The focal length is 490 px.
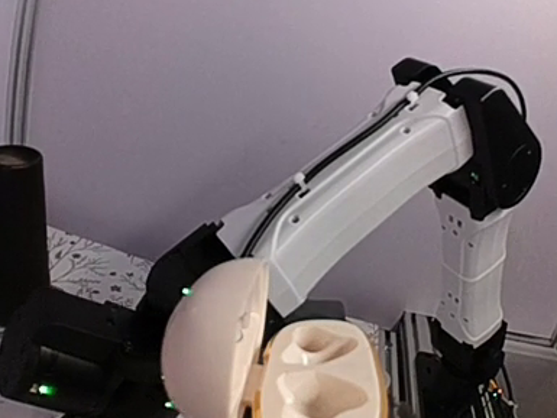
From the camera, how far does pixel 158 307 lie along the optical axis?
12.11 inches

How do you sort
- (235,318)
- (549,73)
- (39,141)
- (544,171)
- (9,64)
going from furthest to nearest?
(39,141) > (9,64) > (544,171) > (549,73) > (235,318)

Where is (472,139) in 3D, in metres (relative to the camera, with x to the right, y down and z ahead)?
(0.135, -0.048, 0.325)

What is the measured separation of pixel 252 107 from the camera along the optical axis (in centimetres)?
72.0

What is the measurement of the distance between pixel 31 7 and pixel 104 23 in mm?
148

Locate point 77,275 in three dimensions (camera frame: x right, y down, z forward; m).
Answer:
(-0.299, 0.101, 0.692)

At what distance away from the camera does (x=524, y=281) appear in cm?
73.1

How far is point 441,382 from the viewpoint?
1.837 ft

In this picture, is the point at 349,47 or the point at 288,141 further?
the point at 288,141

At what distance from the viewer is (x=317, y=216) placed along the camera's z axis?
0.976 feet

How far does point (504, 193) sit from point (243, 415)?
1.087ft

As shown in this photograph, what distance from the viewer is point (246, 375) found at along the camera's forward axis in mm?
79

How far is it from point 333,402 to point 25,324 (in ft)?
0.796

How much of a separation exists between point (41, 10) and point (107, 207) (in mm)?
360

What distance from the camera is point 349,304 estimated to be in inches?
31.76

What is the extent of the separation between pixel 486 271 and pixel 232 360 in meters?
0.409

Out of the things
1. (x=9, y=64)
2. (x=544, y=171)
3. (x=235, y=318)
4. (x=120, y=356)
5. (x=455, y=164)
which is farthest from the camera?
(x=9, y=64)

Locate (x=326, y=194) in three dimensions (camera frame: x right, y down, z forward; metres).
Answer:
(0.030, -0.009, 0.304)

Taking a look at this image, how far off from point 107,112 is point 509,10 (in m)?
0.638

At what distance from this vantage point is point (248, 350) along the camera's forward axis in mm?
82

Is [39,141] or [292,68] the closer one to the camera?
[292,68]

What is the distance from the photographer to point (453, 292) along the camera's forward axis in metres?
0.467

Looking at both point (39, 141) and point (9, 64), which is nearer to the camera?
point (9, 64)
